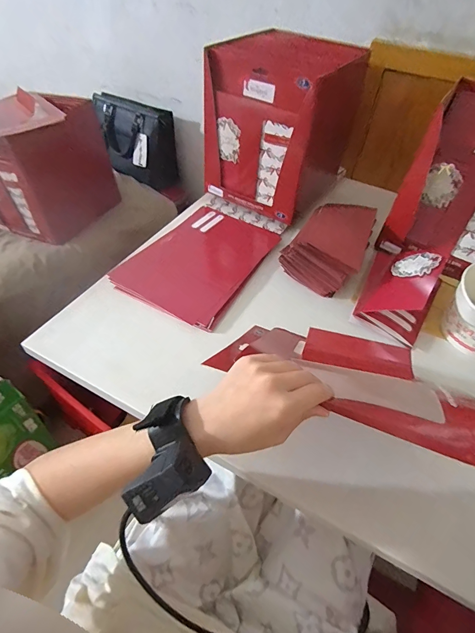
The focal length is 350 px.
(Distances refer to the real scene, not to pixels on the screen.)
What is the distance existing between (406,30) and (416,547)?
2.749 ft

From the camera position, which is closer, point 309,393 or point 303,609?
point 309,393

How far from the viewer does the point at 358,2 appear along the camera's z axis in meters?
0.668

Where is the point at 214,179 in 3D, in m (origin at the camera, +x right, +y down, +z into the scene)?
(-0.046, -0.277, 0.705)

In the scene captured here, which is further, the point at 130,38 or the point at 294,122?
the point at 130,38

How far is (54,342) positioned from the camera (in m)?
0.489

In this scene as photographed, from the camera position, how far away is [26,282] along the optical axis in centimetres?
71.1

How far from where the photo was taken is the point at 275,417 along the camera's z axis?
0.265m

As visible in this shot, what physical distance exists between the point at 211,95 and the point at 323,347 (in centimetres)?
46.4

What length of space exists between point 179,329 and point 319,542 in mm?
312

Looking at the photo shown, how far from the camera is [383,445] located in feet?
1.293

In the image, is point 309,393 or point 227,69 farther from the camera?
point 227,69

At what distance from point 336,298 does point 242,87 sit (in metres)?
0.368

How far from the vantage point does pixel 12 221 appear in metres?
0.787

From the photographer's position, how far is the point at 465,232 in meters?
0.606

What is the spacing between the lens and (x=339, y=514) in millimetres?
391

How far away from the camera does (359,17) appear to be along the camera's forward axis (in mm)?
678

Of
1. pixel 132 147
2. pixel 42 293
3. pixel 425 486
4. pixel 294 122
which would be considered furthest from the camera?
pixel 132 147

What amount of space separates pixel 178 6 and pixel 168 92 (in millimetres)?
193

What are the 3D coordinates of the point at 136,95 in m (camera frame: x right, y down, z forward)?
(-0.319, -0.698, 1.101)

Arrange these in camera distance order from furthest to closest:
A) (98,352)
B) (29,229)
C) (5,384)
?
(29,229) > (5,384) > (98,352)

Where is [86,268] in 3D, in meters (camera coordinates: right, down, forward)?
(-0.332, -0.106, 0.769)

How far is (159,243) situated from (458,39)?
2.142 feet
